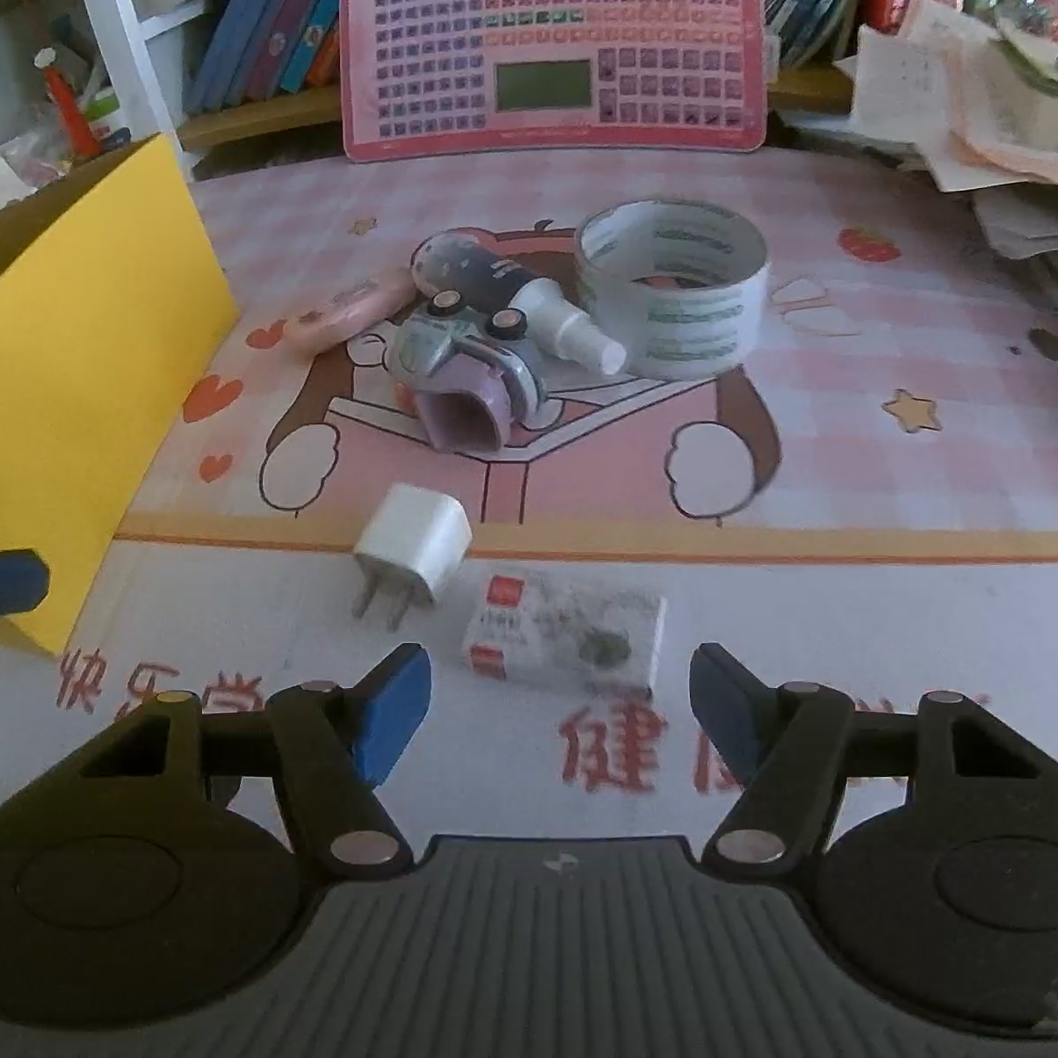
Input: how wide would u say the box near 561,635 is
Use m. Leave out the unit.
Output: 0.033
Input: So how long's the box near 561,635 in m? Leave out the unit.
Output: 0.054
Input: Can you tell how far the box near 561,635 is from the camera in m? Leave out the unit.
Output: 0.183
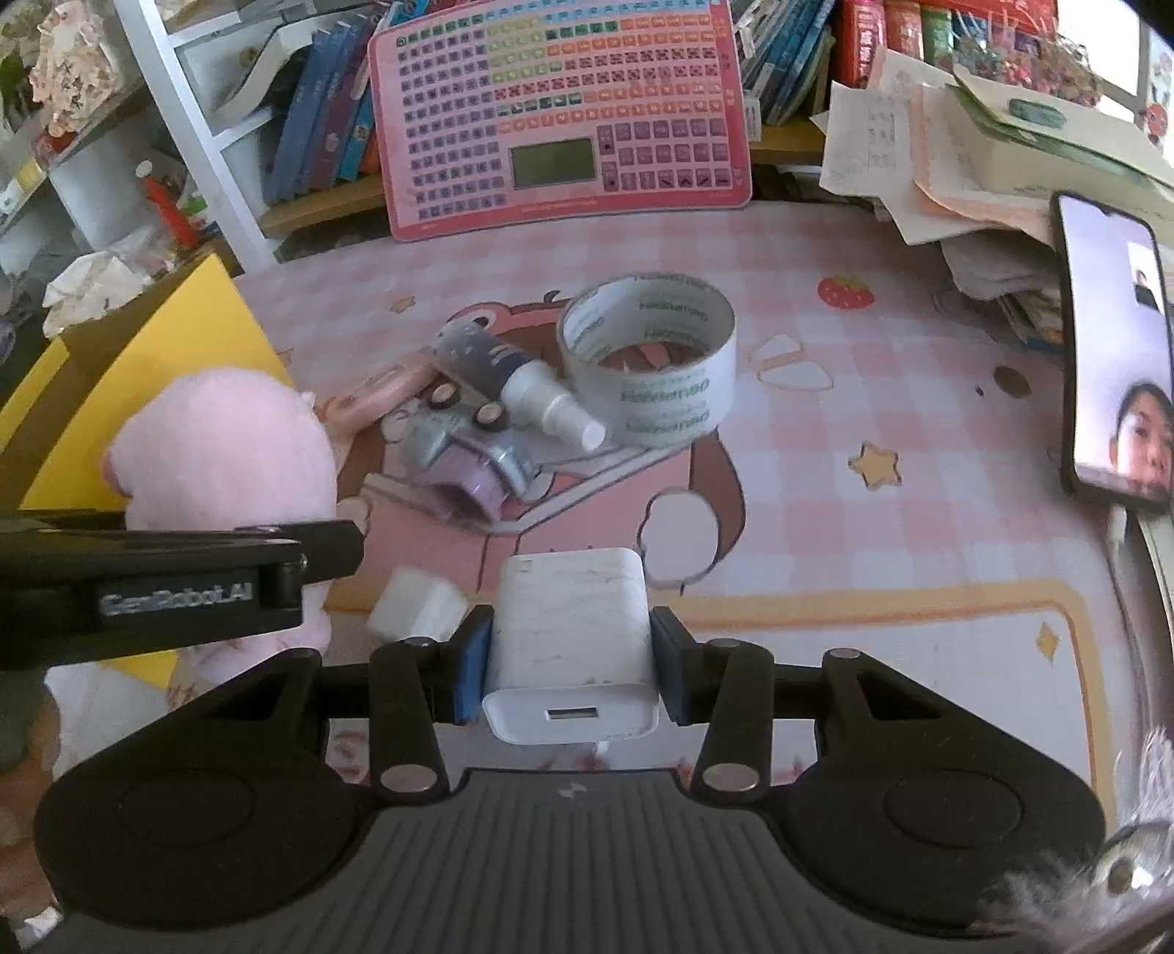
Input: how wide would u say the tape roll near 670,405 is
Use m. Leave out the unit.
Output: 0.075
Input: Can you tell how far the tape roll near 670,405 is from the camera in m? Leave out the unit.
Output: 0.226
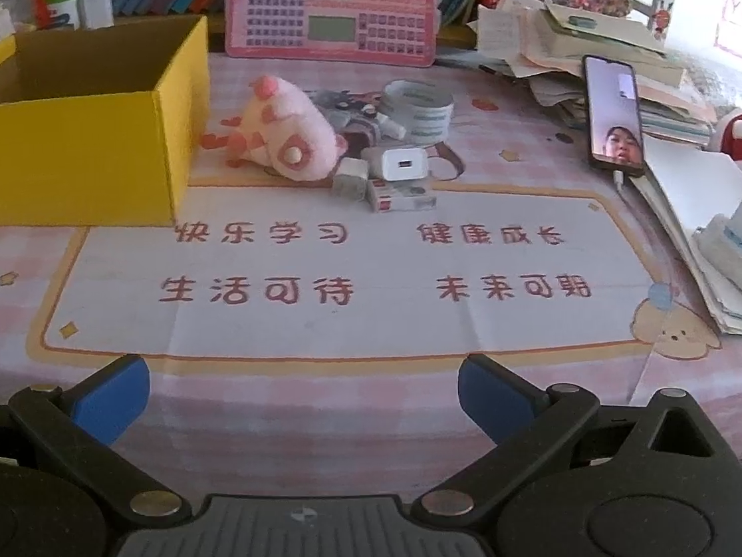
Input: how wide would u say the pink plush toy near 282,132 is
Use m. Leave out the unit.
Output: 0.097
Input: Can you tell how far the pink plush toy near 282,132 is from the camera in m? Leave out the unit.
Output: 0.415
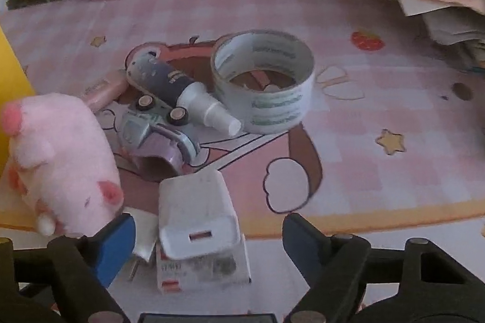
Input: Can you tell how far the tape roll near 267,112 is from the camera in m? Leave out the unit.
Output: 0.250
